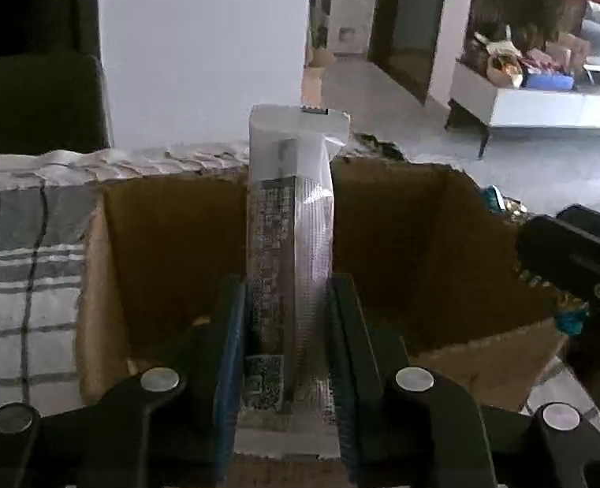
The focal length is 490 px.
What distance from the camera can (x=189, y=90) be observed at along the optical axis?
4.380 ft

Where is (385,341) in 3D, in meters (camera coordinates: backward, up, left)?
(-0.100, -0.021, -0.018)

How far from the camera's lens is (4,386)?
0.30 meters

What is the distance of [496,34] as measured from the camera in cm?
220.3

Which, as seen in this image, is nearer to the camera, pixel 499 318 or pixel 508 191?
pixel 499 318

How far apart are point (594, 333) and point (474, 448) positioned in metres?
0.47

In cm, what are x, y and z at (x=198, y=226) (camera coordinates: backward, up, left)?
(-29.1, 1.0, 6.2)

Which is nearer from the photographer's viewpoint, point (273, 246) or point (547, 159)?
point (273, 246)

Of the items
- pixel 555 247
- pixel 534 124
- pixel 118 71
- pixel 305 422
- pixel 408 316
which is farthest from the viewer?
pixel 534 124

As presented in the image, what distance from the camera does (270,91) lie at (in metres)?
1.41

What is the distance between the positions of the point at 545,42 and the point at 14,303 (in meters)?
2.68

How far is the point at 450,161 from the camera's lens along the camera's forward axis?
2.22m

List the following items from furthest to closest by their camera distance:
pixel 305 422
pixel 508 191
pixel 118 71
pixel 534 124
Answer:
pixel 534 124 > pixel 508 191 > pixel 118 71 > pixel 305 422

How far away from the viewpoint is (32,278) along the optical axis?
1.307ft

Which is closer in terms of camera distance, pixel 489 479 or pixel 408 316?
pixel 489 479

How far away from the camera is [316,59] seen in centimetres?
190.0

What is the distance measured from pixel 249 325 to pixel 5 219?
454 millimetres

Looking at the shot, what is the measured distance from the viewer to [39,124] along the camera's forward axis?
1.953ft

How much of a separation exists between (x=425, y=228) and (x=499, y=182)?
196.2cm

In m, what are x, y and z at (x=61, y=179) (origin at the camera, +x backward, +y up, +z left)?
(-0.527, 0.070, 0.284)

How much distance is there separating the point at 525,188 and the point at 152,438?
90.52 inches

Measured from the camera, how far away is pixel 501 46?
2.05 metres

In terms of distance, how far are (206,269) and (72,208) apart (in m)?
0.26
